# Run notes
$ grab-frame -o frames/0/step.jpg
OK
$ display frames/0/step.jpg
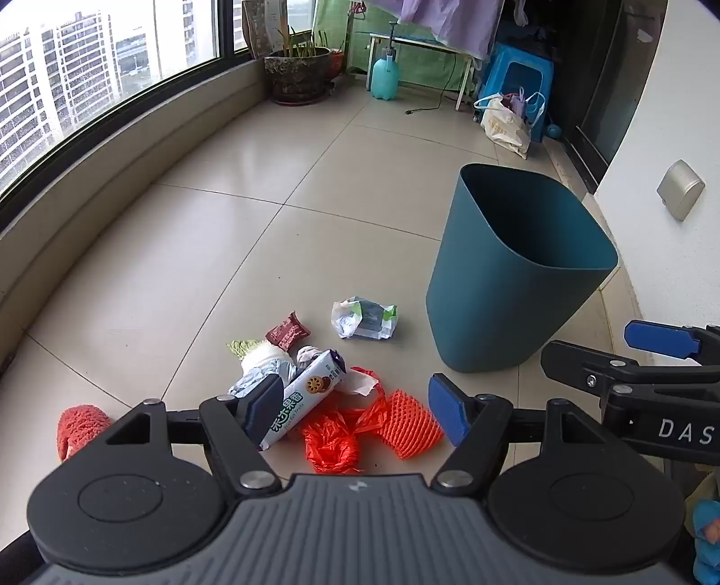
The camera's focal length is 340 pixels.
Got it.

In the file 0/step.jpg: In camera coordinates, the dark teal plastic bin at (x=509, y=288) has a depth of 36.0 centimetres.
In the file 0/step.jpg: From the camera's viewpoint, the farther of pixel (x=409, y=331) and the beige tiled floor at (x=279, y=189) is the beige tiled floor at (x=279, y=189).
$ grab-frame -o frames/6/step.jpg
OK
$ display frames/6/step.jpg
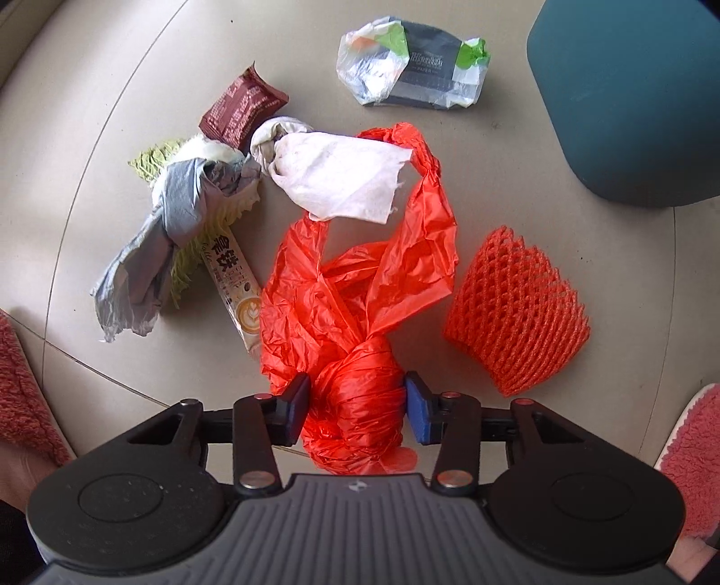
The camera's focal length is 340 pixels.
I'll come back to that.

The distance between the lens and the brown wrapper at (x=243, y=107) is 20.0 centimetres.
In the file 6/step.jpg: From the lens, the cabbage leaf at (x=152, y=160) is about 21.7 centimetres away.
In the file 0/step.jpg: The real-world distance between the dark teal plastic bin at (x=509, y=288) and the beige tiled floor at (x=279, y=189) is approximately 66.4 centimetres.
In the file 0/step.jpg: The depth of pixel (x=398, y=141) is 107.1 centimetres.
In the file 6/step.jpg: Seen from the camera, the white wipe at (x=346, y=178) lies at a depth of 13.5 centimetres.
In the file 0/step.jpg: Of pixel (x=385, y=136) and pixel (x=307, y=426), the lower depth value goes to pixel (x=307, y=426).
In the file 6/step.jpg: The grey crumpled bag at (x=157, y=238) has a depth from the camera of 16.7 centimetres.
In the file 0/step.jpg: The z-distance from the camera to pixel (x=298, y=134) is 104.6 centimetres.
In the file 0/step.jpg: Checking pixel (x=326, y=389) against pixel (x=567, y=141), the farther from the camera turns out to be pixel (x=567, y=141).
